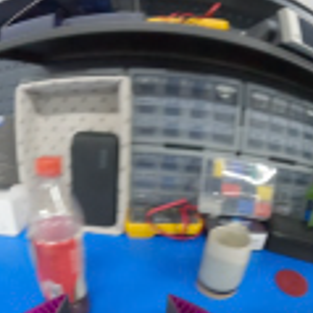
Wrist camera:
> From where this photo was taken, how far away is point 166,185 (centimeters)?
about 57.7 centimeters
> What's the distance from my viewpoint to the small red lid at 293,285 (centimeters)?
about 34.9 centimeters
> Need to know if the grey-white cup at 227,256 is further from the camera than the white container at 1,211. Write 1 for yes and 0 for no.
0
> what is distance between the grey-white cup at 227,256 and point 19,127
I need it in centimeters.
about 50.2 centimeters
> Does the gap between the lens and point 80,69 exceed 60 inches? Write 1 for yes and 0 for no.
0
